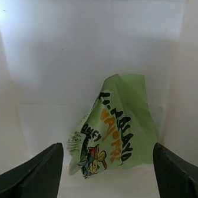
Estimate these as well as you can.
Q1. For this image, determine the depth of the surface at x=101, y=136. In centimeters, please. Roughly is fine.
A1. It's about 16 cm away.

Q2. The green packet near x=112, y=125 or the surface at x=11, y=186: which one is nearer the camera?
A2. It's the surface at x=11, y=186.

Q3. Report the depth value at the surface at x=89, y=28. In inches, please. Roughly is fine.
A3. Around 6 in.

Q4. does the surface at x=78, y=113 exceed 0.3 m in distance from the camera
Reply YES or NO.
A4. NO.

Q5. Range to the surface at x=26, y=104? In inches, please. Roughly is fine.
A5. 7 in.

